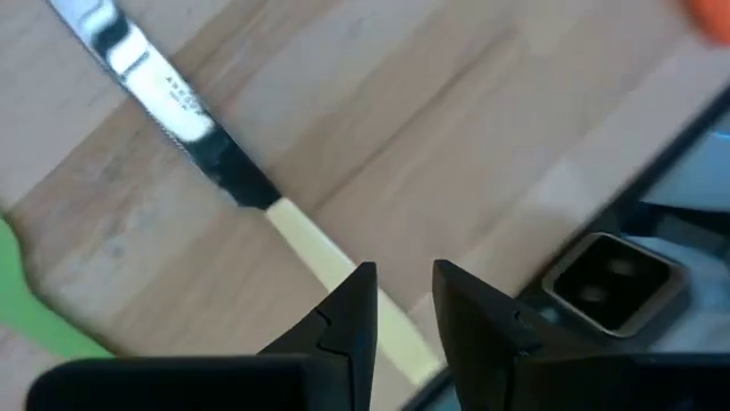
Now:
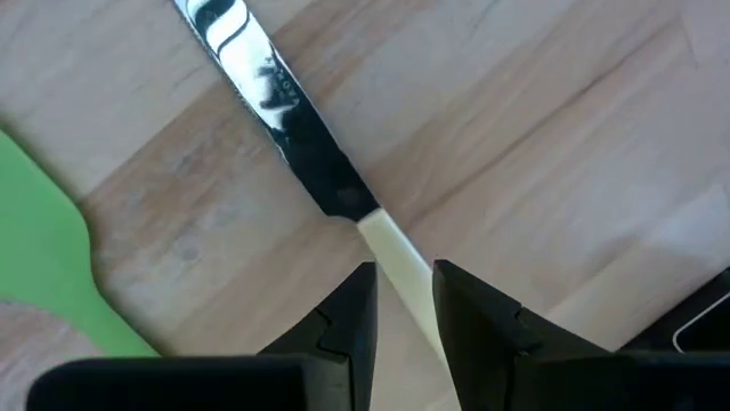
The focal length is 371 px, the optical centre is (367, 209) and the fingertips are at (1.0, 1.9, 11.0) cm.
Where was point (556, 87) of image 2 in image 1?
[426, 82]
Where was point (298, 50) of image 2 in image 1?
[195, 70]
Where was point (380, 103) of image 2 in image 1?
[274, 110]
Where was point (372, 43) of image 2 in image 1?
[261, 60]
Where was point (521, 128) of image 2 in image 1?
[401, 119]
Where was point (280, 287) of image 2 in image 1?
[204, 274]
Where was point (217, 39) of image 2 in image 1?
[123, 65]
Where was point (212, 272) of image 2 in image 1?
[141, 267]
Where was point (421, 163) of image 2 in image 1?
[317, 156]
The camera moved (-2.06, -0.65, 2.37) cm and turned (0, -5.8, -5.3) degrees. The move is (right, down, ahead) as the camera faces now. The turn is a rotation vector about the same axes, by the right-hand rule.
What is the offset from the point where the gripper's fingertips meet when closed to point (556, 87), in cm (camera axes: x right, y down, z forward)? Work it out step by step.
In image 1: (426, 82)
Lens distortion: small
Corrected for the turn = (426, 82) rotated by (0, 5.8, 5.3) degrees = (477, 87)
Parallax in x = 477 - 556 = -79 px
Pixels from centre = 477 - 367 = 110 px
Depth = (focal length × move right - pixels from centre × move ahead) / parallax = (371 × (-2.06) - 110 × 2.37) / (-79) = (-764.26 - 260.7) / (-79) = -1024.96 / (-79) = 13.0 cm
Right of the camera = (x - centre x) × depth / focal length = (556 - 367) × 13.0 / 371 = 6.6 cm
Down from the camera = (y - centre y) × depth / focal length = (87 - 209) × 13.0 / 371 = -4.3 cm
Offset = (right, down, depth) - fingertips = (6.6, -4.3, 13.0) - (1.0, 1.9, 11.0) = (5.6, -6.2, 2.0) cm
Between the fingers? no
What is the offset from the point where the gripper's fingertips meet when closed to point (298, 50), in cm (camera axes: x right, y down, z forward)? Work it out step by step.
In image 1: (195, 70)
Lens distortion: small
Corrected for the turn = (195, 70) rotated by (0, 5.8, 5.3) degrees = (251, 62)
Parallax in x = 251 - 298 = -47 px
Pixels from centre = 251 - 367 = -116 px
Depth = (focal length × move right - pixels from centre × move ahead) / parallax = (371 × (-2.06) - (-116) × 2.37) / (-47) = (-764.26 - (-274.92)) / (-47) = -489.34 / (-47) = 10.4 cm
Right of the camera = (x - centre x) × depth / focal length = (298 - 367) × 10.4 / 371 = -1.9 cm
Down from the camera = (y - centre y) × depth / focal length = (50 - 209) × 10.4 / 371 = -4.5 cm
Offset = (right, down, depth) - fingertips = (-1.9, -4.5, 10.4) - (1.0, 1.9, 11.0) = (-2.9, -6.4, -0.6) cm
Between the fingers? no
